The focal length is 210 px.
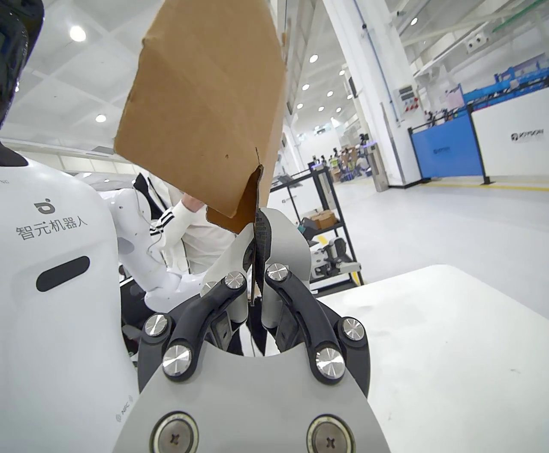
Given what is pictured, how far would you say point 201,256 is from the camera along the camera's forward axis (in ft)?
2.89

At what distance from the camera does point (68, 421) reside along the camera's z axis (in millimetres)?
234

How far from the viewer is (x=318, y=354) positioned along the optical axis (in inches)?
2.30

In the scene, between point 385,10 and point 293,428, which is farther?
point 385,10

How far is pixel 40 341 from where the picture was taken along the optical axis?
0.22m

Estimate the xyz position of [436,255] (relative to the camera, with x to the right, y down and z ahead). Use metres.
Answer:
(1.596, 0.274, 1.742)

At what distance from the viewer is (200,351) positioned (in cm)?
6.4

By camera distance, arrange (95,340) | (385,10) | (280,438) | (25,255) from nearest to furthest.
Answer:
(280,438), (25,255), (95,340), (385,10)

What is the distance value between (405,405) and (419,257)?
76.20 inches

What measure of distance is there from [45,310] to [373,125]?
14.309ft

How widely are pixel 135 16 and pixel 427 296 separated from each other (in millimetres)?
4048

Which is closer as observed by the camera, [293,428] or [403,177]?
[293,428]

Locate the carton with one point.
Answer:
[206,107]

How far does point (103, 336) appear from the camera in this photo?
293 mm

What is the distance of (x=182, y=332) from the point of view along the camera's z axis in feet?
0.22

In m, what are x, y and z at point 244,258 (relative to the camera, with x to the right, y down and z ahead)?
(-0.008, 0.018, 0.107)

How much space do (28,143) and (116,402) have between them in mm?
5332

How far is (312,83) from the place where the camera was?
4.96 meters
